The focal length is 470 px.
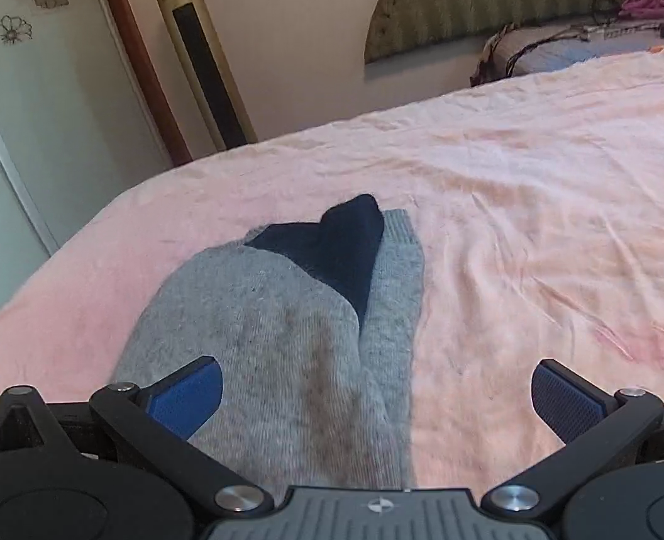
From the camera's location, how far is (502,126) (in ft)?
1.607

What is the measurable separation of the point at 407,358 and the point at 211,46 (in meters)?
1.270

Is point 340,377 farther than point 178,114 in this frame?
No

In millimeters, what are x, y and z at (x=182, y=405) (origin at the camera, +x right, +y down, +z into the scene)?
(-37, 33, 108)

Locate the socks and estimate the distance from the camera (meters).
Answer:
[284, 333], 0.254 meters

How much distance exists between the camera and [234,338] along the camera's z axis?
0.267 metres

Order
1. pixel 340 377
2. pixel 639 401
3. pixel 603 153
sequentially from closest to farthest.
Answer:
pixel 639 401 < pixel 340 377 < pixel 603 153

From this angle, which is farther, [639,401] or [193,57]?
[193,57]

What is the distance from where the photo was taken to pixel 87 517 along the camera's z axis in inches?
1.98

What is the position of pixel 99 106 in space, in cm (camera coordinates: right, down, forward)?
(-74.1, -50.0, 128.0)

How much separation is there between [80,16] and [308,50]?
77.9 centimetres

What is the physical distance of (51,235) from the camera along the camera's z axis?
0.998 meters

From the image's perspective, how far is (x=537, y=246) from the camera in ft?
0.969

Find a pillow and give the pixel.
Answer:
(548, 50)

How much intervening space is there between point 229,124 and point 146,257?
0.917 metres

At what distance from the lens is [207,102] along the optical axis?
1.307 m

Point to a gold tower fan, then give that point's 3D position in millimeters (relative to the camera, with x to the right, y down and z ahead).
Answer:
(202, 57), at (-393, -614, 1240)

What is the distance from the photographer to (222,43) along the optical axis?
1412 millimetres

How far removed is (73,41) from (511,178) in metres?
1.389

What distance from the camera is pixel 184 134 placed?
1610 millimetres
